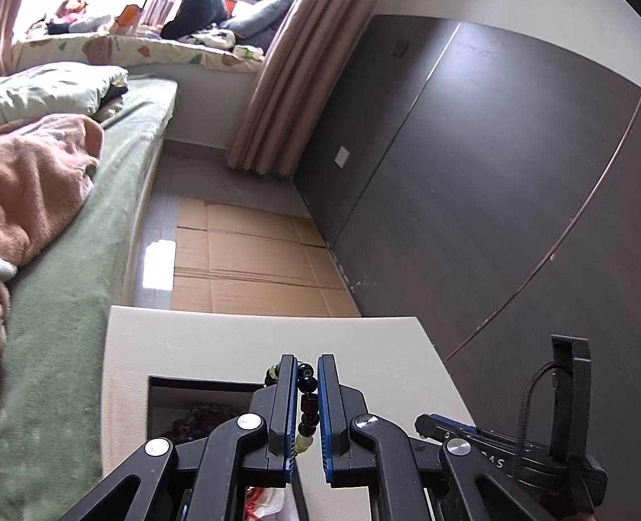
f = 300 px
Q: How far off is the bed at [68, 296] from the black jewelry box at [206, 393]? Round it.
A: 20 centimeters.
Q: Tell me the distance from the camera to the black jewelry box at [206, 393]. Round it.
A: 20 centimeters.
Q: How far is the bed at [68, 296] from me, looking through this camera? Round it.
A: 23 centimeters.
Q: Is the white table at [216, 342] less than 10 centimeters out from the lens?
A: No.
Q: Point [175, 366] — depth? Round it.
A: 25 centimeters.
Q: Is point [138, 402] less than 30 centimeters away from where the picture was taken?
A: Yes.
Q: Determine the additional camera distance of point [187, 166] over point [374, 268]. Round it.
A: 35 centimeters.
